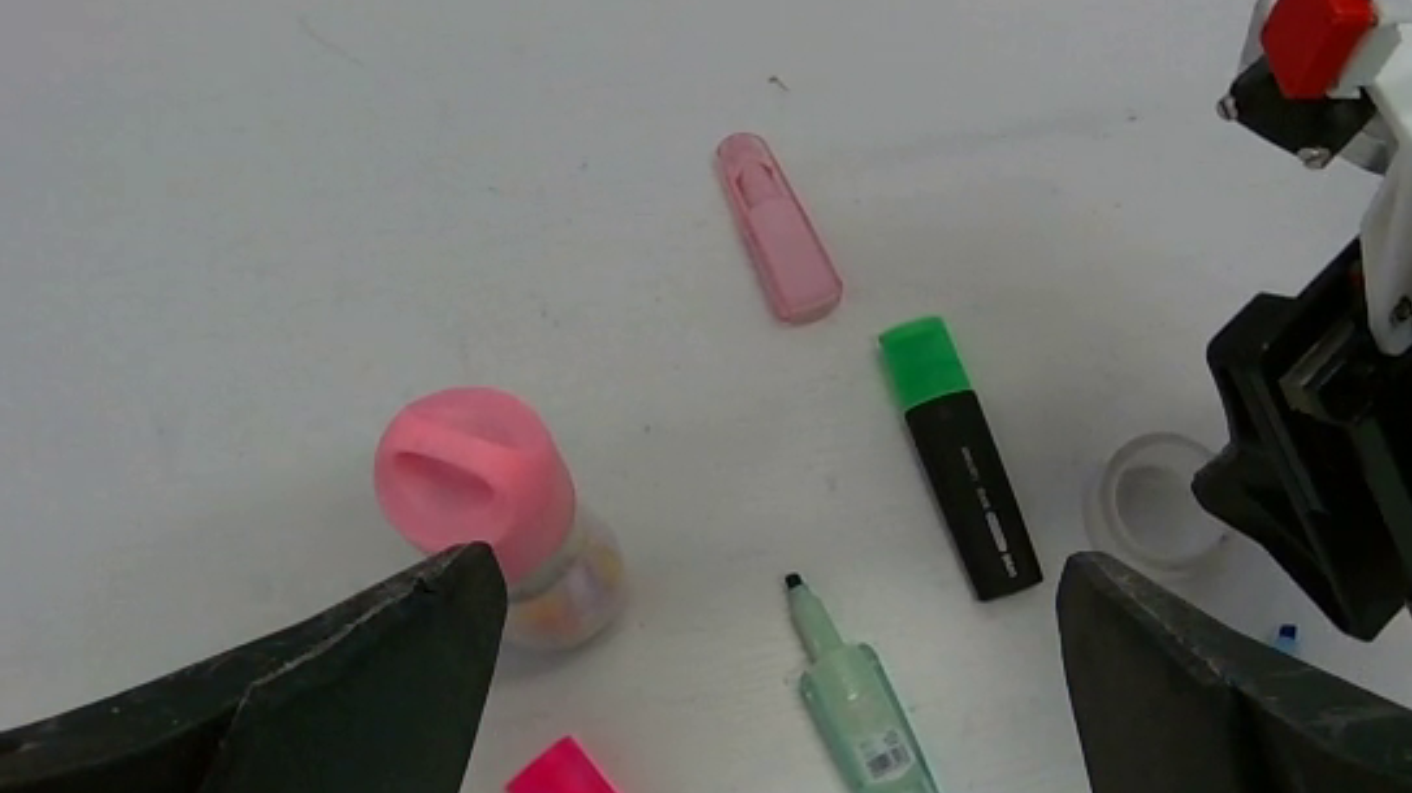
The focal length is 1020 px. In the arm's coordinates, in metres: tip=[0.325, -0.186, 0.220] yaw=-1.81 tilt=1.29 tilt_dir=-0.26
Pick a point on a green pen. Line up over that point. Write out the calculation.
Green pen: at (880, 747)
Spot straight below the gripper: (750, 751)
Error right in the picture ≈ 0.041 m
Error up in the picture ≈ 0.000 m
Picture right, in the arm's axes = (cos(yaw), sin(yaw)) = (cos(-1.81), sin(-1.81)) = (-0.237, -0.972)
Picture up, in the arm's axes = (-sin(yaw), cos(yaw)) = (0.972, -0.237)
Move = error right × picture right + error up × picture up = 0.041 × (-0.237, -0.972) + 0.000 × (0.972, -0.237) = (-0.010, -0.040) m
Target = tip + move = (0.325, -0.186) + (-0.010, -0.040) = (0.315, -0.226) m
Length of the move = √((-0.010)² + (-0.040)²) = 0.041 m
Lined up before the move (within 0.02 m)? 0.041 ≥ 0.02, so no
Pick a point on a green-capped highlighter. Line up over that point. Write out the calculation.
Green-capped highlighter: at (958, 456)
Spot straight below the gripper: (750, 751)
Error right in the picture ≈ 0.070 m
Error up in the picture ≈ 0.098 m
Picture right, in the arm's axes = (cos(yaw), sin(yaw)) = (cos(-1.81), sin(-1.81)) = (-0.237, -0.972)
Picture up, in the arm's axes = (-sin(yaw), cos(yaw)) = (0.972, -0.237)
Move = error right × picture right + error up × picture up = 0.070 × (-0.237, -0.972) + 0.098 × (0.972, -0.237) = (0.079, -0.091) m
Target = tip + move = (0.325, -0.186) + (0.079, -0.091) = (0.404, -0.277) m
Length of the move = √(0.079² + (-0.091)²) = 0.121 m
Lined up before the move (within 0.02 m)? 0.121 ≥ 0.02, so no
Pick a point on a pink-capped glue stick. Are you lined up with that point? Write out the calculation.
Pink-capped glue stick: at (490, 505)
Spot straight below the gripper: (750, 751)
Error right in the picture ≈ -0.061 m
Error up in the picture ≈ 0.036 m
Picture right, in the arm's axes = (cos(yaw), sin(yaw)) = (cos(-1.81), sin(-1.81)) = (-0.237, -0.972)
Picture up, in the arm's axes = (-sin(yaw), cos(yaw)) = (0.972, -0.237)
Move = error right × picture right + error up × picture up = -0.061 × (-0.237, -0.972) + 0.036 × (0.972, -0.237) = (0.049, 0.051) m
Target = tip + move = (0.325, -0.186) + (0.049, 0.051) = (0.374, -0.135) m
Length of the move = √(0.049² + 0.051²) = 0.071 m
Lined up (within 0.02 m)? 0.071 ≥ 0.02, so no
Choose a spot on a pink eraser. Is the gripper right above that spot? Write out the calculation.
Pink eraser: at (778, 227)
Spot straight below the gripper: (750, 751)
Error right in the picture ≈ 0.006 m
Error up in the picture ≈ 0.192 m
Picture right, in the arm's axes = (cos(yaw), sin(yaw)) = (cos(-1.81), sin(-1.81)) = (-0.237, -0.972)
Picture up, in the arm's axes = (-sin(yaw), cos(yaw)) = (0.972, -0.237)
Move = error right × picture right + error up × picture up = 0.006 × (-0.237, -0.972) + 0.192 × (0.972, -0.237) = (0.185, -0.051) m
Target = tip + move = (0.325, -0.186) + (0.185, -0.051) = (0.510, -0.237) m
Length of the move = √(0.185² + (-0.051)²) = 0.192 m
Lined up (within 0.02 m)? 0.192 ≥ 0.02, so no
